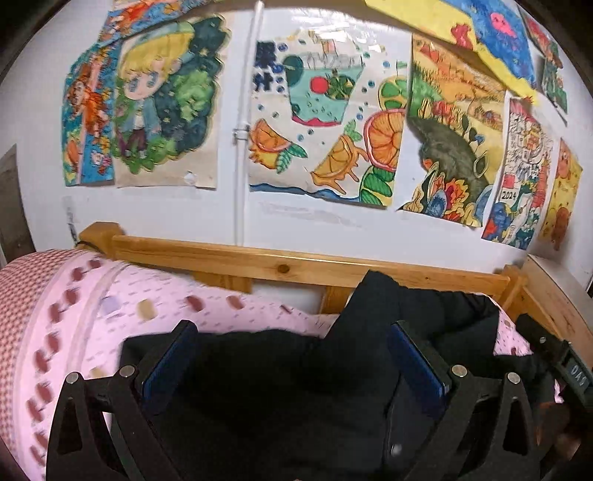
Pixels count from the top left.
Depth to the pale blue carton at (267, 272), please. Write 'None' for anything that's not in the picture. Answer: None
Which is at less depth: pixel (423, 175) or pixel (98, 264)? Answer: Pixel (98, 264), I think.
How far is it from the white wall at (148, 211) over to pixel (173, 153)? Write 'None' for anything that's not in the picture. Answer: 141 millimetres or so.
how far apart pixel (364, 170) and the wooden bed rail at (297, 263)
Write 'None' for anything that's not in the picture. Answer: Somewhere around 199 millimetres.
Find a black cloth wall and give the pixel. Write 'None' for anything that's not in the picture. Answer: None
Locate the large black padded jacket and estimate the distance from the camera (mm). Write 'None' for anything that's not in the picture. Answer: (289, 385), 161 millimetres
